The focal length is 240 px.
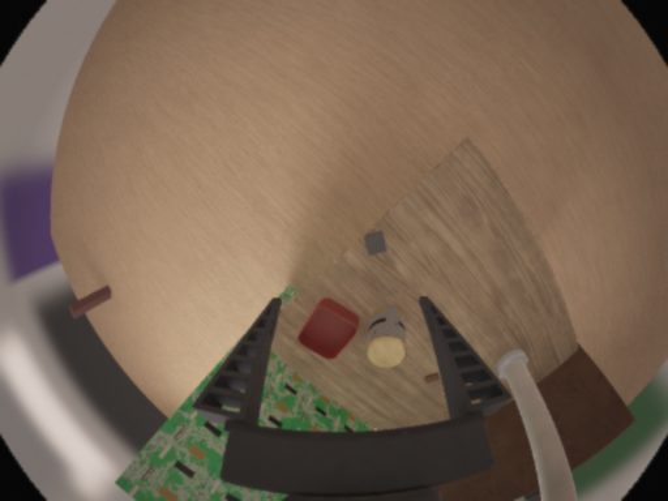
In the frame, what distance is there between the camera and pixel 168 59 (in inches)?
37.91

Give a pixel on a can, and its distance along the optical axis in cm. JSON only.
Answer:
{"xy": [386, 338], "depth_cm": 37.0}

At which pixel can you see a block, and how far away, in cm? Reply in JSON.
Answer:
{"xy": [375, 243], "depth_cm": 40.7}

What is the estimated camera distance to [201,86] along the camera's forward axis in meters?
0.992

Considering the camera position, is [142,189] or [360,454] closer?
[360,454]

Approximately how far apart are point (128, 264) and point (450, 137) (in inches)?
99.41

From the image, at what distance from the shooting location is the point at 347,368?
543mm

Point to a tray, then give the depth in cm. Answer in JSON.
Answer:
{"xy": [329, 329], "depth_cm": 51.4}

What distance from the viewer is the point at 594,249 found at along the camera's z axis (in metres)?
0.771

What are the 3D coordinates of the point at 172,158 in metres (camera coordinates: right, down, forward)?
(-1.004, -0.573, 1.160)

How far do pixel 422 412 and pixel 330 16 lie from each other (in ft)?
5.486

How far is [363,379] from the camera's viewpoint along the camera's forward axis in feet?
1.786

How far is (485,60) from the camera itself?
68.3 cm

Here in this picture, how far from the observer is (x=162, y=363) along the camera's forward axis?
190.6 cm

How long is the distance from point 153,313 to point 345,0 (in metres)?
2.660

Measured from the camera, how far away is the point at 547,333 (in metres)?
0.403

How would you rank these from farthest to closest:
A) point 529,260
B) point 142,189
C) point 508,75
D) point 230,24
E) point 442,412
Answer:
point 142,189, point 230,24, point 508,75, point 442,412, point 529,260

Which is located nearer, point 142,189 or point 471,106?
point 471,106

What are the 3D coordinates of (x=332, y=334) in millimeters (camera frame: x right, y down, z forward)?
(-4, 192, 517)

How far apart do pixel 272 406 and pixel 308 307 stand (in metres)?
0.438
